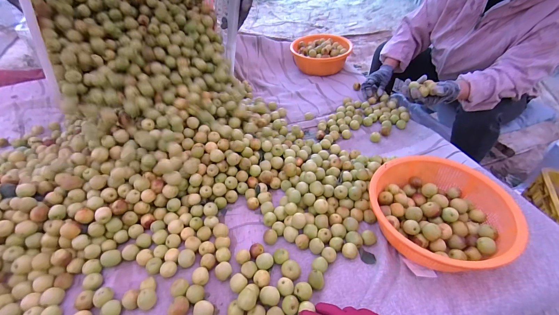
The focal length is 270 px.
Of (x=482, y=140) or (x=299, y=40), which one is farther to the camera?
(x=299, y=40)

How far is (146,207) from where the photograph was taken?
1.898 ft

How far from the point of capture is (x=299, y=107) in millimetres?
966

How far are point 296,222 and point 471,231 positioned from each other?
0.363 meters

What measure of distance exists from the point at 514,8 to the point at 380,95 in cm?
40.7

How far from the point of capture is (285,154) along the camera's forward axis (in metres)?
0.717

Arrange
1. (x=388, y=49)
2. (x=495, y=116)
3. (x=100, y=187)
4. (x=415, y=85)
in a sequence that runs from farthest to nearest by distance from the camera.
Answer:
(x=388, y=49)
(x=495, y=116)
(x=415, y=85)
(x=100, y=187)

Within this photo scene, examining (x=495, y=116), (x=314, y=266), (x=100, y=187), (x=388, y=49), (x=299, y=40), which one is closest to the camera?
(x=314, y=266)

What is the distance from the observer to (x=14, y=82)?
3.613 ft

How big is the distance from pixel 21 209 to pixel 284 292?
21.48 inches

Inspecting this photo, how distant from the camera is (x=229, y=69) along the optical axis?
82.5 centimetres

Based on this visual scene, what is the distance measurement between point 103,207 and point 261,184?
335mm

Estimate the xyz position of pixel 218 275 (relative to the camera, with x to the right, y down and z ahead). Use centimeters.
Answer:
(-11.1, 21.6, 48.6)

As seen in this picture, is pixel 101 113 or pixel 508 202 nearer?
pixel 508 202

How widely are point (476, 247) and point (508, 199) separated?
4.48 inches

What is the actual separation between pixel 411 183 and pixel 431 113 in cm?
76.9

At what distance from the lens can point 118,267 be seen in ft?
1.700

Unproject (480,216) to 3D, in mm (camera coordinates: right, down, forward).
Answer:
(418, 124, 553)

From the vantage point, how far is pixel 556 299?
47.0cm

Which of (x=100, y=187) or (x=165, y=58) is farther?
(x=165, y=58)

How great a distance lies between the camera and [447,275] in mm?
501

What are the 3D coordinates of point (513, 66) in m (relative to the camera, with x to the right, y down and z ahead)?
(0.625, -0.244, 0.708)

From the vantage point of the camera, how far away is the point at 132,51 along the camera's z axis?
678 millimetres
